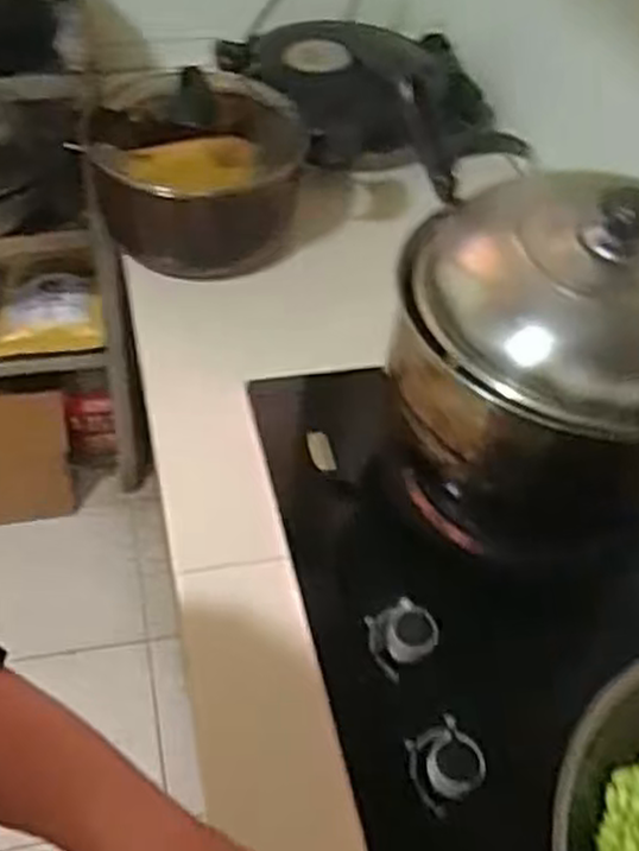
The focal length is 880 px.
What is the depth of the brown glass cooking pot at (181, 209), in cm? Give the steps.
Endpoints: (81, 151), (308, 151)
True size: about 26.0 cm
Size in pixels = 308 - 81 = 227 px
Depth = focal length * true size / size in pixels = 880 * 26.0 / 227 = 100.8 cm
